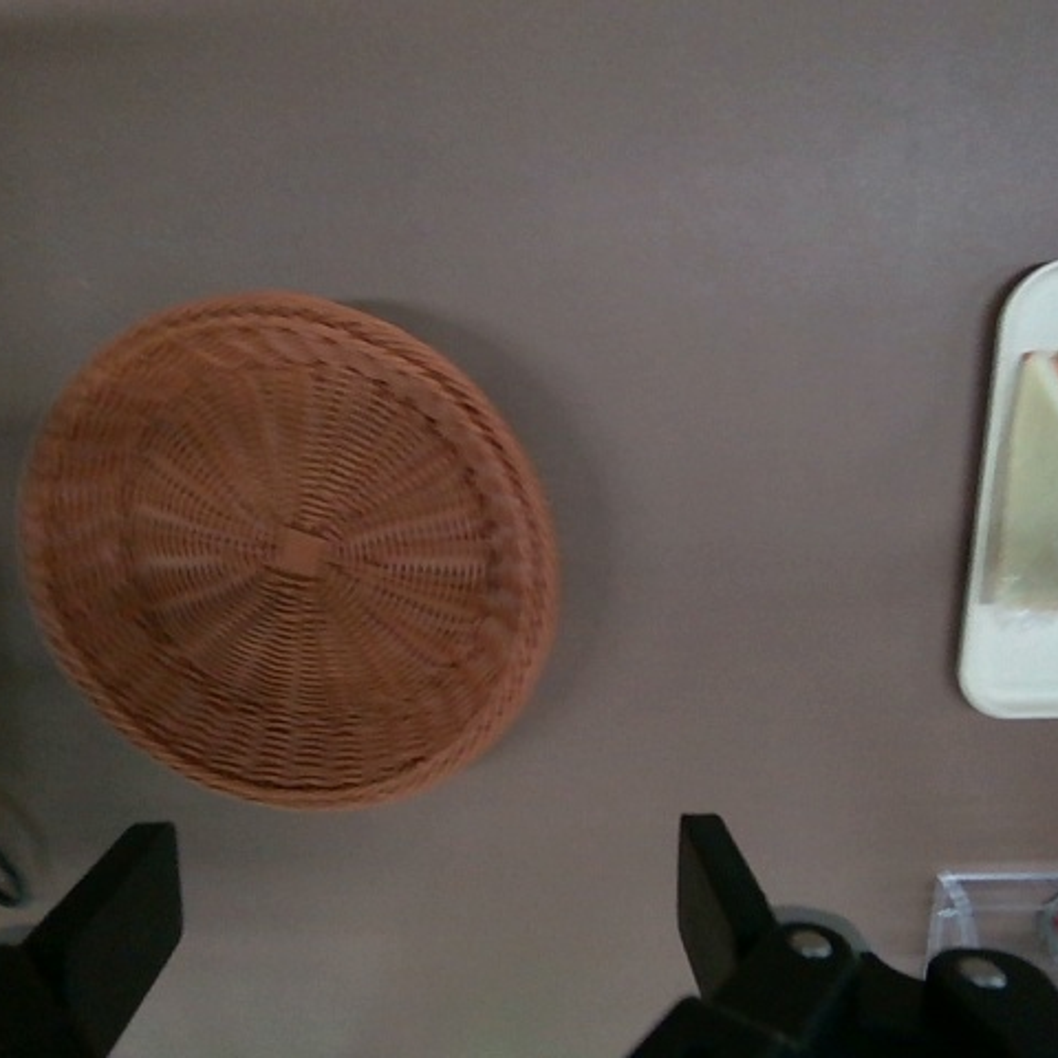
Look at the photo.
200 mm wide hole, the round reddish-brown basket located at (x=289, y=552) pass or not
No
